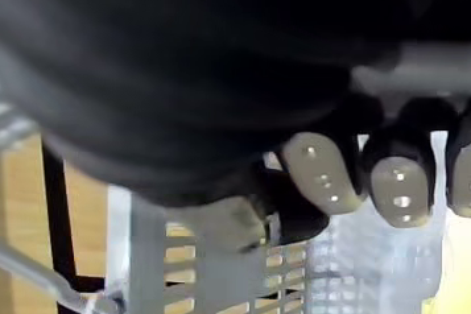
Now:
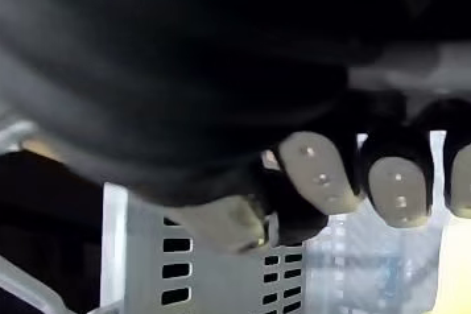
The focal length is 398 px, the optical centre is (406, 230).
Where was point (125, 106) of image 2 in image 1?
on the gripper
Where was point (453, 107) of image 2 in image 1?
on the gripper
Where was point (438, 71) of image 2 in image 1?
moved
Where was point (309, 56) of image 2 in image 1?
on the gripper
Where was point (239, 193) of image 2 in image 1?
on the gripper
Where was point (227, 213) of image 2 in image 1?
on the gripper
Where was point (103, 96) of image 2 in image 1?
on the gripper
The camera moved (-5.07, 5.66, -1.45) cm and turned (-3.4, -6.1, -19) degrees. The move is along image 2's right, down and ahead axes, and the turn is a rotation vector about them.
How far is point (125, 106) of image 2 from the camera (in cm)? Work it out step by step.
Match in image 1: it moves with the camera, so can't triangulate
Depth by eye ~ 5.1 cm
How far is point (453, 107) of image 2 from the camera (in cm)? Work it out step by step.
Match in image 1: it moves with the camera, so can't triangulate
Depth by eye ~ 8.0 cm
